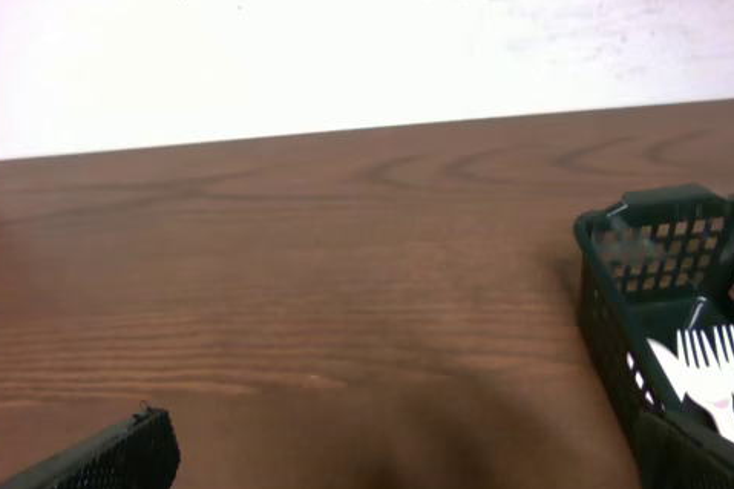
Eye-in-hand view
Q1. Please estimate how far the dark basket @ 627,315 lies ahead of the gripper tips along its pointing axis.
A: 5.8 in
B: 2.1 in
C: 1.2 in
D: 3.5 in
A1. A

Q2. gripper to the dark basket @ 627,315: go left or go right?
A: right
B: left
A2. A

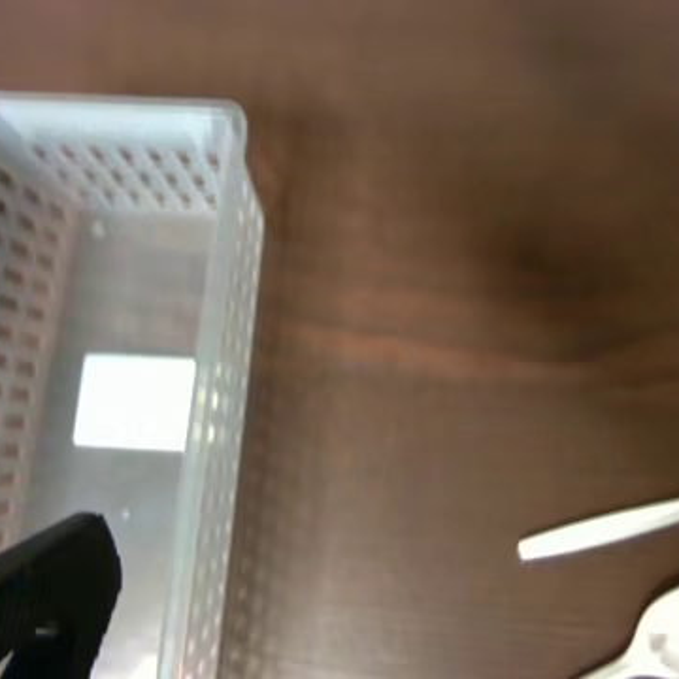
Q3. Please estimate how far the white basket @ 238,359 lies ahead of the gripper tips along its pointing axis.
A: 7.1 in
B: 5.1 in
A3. A

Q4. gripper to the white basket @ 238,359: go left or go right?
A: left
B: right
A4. A

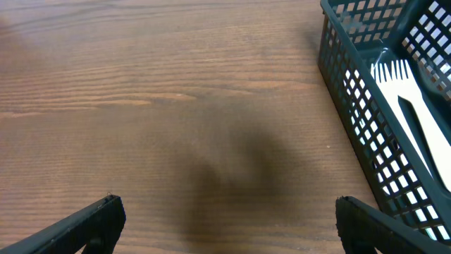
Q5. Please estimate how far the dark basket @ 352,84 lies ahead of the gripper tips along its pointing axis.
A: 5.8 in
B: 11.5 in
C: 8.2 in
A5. A

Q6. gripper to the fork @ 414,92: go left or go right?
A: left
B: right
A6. B

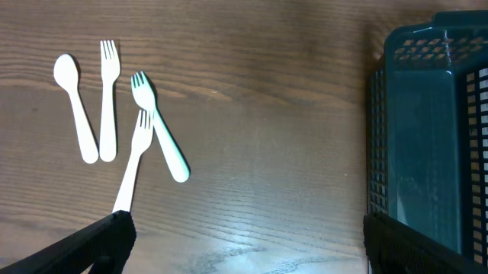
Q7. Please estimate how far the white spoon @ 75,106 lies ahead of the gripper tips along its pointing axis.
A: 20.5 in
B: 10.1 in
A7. B

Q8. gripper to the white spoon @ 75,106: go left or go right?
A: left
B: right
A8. A

